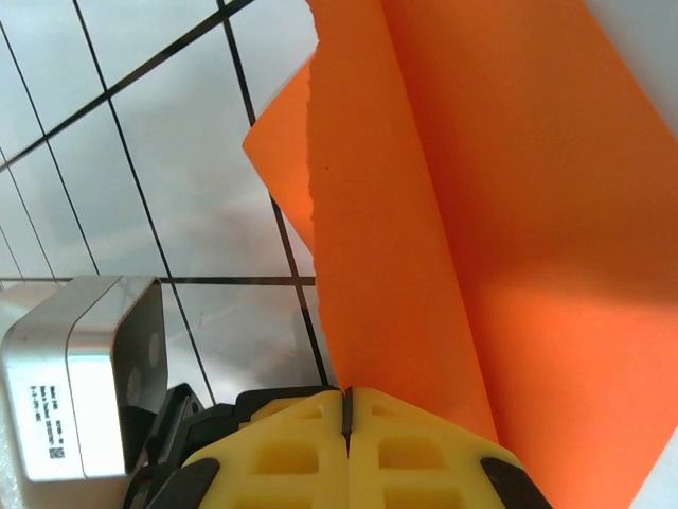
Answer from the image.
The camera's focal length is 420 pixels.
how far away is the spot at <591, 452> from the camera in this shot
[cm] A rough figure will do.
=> 11 cm
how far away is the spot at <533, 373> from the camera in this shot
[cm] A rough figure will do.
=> 11 cm
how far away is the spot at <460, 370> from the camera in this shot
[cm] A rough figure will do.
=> 10 cm
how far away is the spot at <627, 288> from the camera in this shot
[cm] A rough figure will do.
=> 9 cm
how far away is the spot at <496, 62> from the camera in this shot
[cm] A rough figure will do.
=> 9 cm
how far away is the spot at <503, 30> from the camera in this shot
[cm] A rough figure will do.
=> 9 cm
